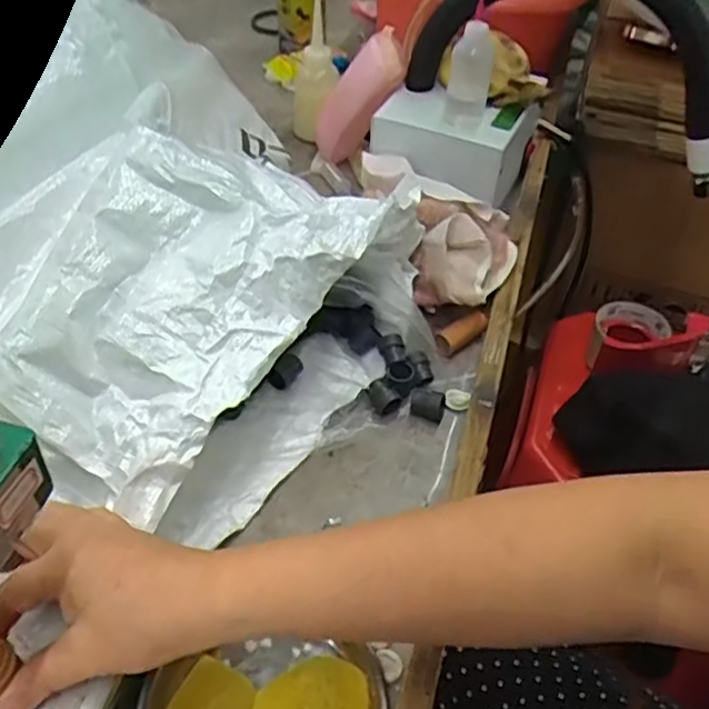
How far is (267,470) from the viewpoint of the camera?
49.7 centimetres

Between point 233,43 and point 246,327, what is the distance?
2.695 feet

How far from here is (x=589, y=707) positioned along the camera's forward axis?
0.468 metres

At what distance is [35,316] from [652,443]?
554 millimetres

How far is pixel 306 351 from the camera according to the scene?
57.4cm

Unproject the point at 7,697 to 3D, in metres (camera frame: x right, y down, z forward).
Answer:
(-0.164, 0.162, 0.334)

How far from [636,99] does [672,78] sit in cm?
4.2

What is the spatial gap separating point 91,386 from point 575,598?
0.305m

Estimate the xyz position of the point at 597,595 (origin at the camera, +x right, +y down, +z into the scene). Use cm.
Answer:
(11.1, 11.0, 32.1)

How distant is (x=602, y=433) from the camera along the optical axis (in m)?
0.705

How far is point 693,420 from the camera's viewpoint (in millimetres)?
659

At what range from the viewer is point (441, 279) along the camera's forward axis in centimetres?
57.1

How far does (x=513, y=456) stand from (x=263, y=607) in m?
0.499

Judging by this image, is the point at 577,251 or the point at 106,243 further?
the point at 577,251

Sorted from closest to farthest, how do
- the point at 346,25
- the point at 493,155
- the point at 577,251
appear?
the point at 493,155
the point at 577,251
the point at 346,25

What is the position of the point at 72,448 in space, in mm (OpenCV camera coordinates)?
(-172, 57, 430)

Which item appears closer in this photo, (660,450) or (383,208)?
(383,208)

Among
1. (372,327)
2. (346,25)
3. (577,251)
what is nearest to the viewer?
(372,327)

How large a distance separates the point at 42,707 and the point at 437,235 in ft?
1.354

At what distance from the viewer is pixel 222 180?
0.485 m

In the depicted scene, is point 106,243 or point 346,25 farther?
point 346,25

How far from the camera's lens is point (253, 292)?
0.442 metres

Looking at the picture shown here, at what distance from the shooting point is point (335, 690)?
39.7 centimetres
